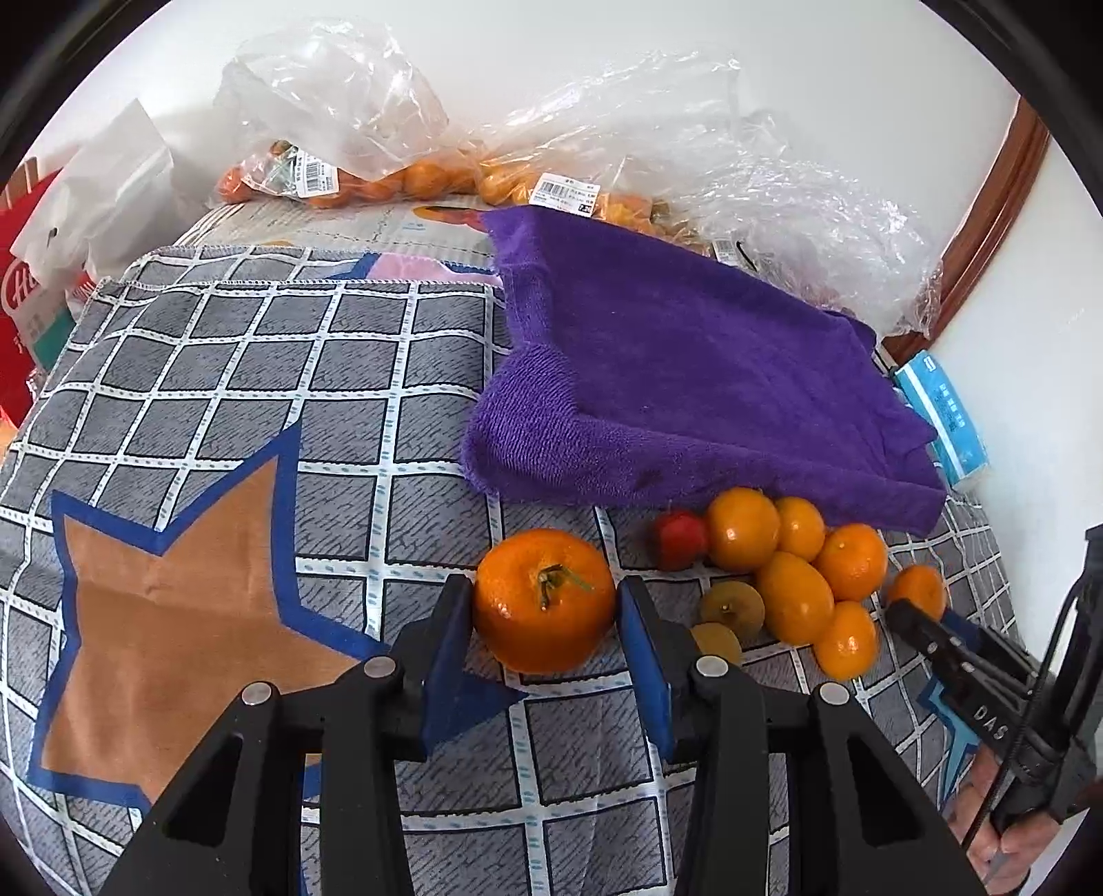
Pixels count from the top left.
Distance of the folded purple towel near [689, 364] relative to the stemmed tangerine near [531, 633]? I need it in inches.
Answer: 7.6 inches
I need to know which is nearer the camera, the checked cloth or the stemmed tangerine.
Answer: the stemmed tangerine
Could you tell me the width of the stemmed tangerine? I need it in inches.
Answer: 1.5 inches
